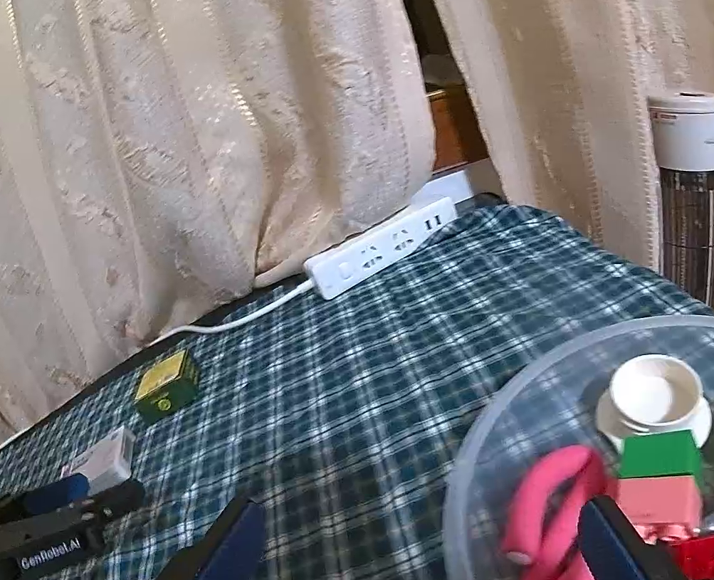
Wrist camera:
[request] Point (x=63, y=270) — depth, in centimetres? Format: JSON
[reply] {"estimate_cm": 52.3}
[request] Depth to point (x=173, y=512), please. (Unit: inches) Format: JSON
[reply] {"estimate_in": 10.9}
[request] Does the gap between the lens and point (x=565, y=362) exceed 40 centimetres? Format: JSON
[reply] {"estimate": false}
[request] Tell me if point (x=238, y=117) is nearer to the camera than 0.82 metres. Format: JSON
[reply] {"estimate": true}
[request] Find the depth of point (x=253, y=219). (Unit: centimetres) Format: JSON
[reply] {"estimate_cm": 51.2}
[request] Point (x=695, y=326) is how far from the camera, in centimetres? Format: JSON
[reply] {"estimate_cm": 19.7}
